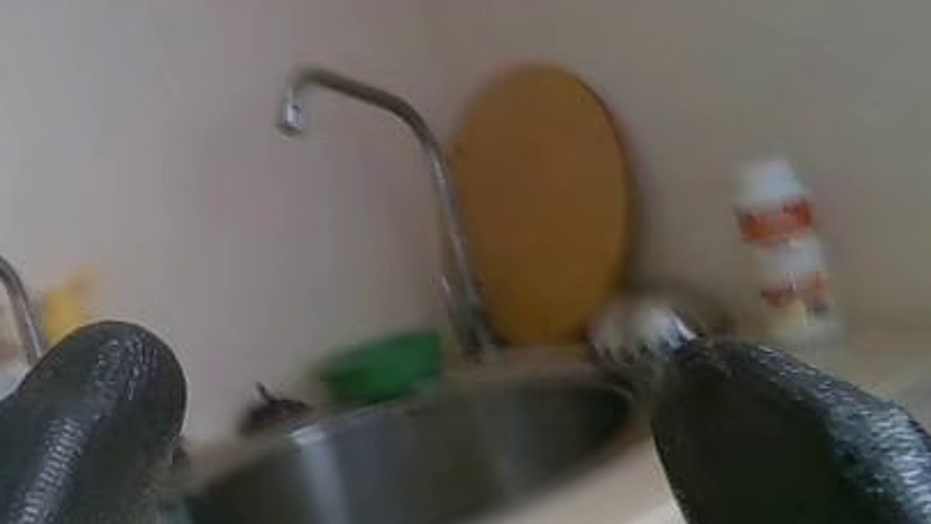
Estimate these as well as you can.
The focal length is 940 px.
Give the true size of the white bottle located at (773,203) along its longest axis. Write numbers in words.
Five inches
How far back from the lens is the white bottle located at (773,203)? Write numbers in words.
Twenty-six inches
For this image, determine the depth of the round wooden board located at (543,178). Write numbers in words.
Thirty-five inches
